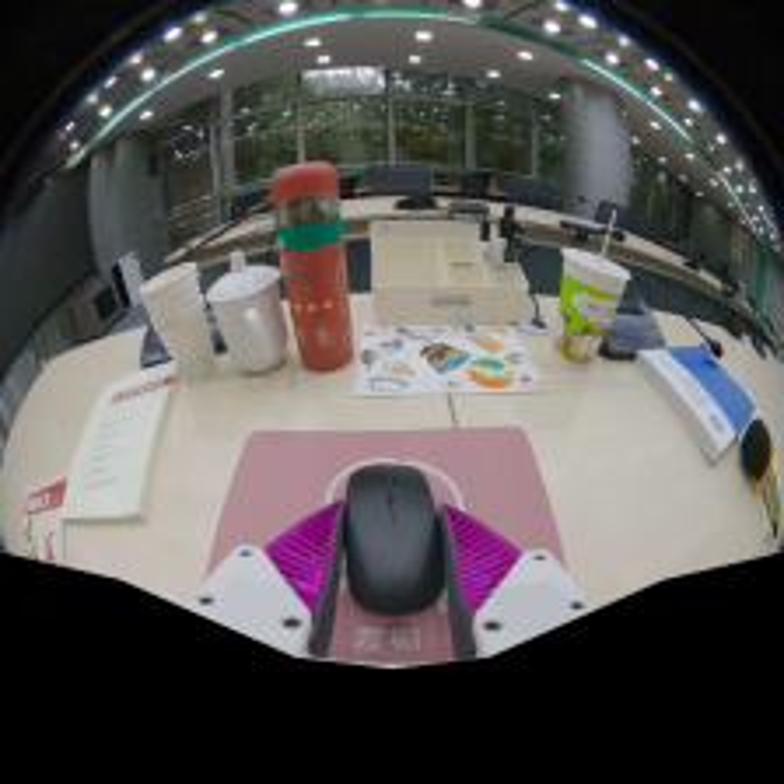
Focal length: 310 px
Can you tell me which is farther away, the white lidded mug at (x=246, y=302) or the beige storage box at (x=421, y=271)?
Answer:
The beige storage box
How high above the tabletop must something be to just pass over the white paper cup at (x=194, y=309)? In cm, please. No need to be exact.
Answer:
10 centimeters
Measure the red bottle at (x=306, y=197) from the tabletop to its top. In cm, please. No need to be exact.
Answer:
21 centimeters
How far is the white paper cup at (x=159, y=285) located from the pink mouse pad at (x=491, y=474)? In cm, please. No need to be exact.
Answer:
39 centimeters
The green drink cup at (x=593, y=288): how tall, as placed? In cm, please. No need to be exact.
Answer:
13 centimeters
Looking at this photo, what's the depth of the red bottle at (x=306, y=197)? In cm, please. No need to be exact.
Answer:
22 centimeters
